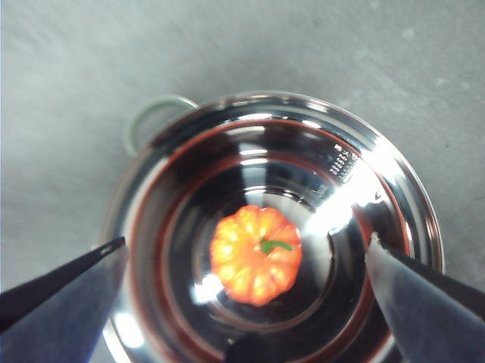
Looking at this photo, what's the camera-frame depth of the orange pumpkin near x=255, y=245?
I'd say 264 mm.
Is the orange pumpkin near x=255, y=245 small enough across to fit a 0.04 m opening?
No.
